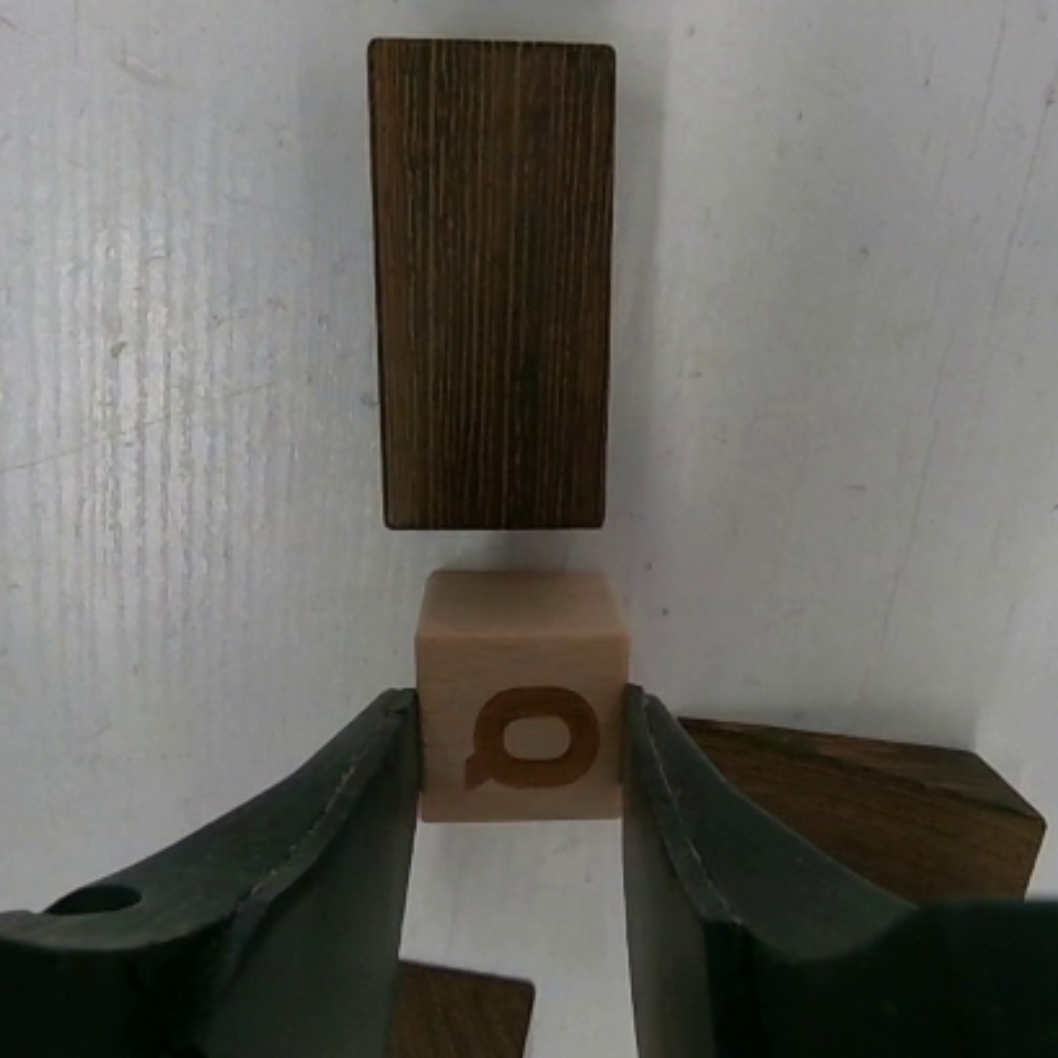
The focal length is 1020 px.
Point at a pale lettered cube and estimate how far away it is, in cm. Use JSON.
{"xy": [521, 653], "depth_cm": 13.9}
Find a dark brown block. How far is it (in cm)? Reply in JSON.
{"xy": [492, 153], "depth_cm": 12.2}
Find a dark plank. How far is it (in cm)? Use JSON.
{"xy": [456, 1025], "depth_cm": 18.7}
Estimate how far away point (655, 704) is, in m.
0.135
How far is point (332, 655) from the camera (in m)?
0.170
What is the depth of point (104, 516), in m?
0.161
